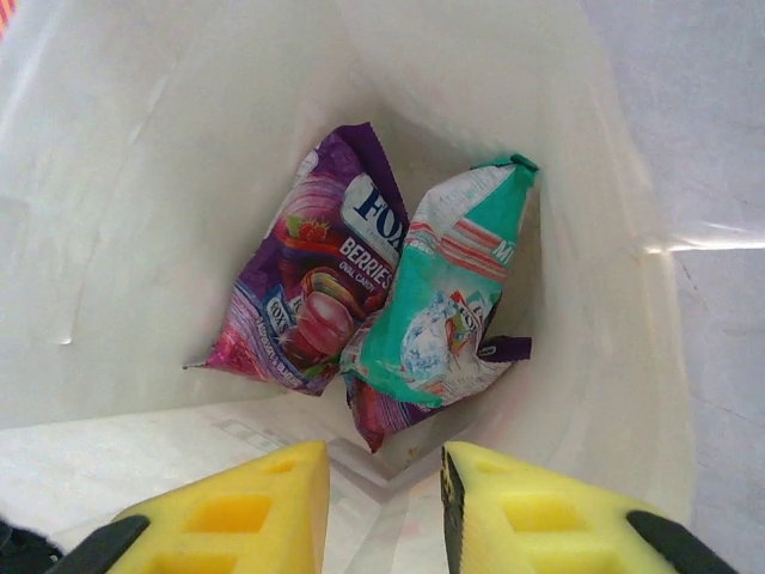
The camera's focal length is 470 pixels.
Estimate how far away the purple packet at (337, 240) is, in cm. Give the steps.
Physical size ≈ 14.9 cm
Edges: (261, 379), (384, 157)
Apparent size = √((384 − 261)² + (379 − 157)²) = 254 px
Depth = focal length × physical size ÷ apparent size = 470 × 14.9 ÷ 254 = 27.6 cm
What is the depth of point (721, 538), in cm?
27.8
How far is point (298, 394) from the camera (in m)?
0.360
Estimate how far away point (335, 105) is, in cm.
25.2
